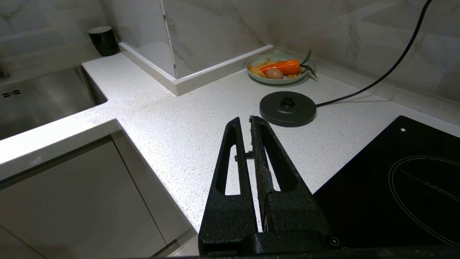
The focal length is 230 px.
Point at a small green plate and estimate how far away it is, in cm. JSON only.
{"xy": [257, 59], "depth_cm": 80.2}
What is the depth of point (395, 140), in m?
0.487
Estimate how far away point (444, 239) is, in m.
0.328
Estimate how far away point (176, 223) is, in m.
1.048
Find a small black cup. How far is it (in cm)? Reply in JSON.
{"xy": [101, 33], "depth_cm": 89.8}
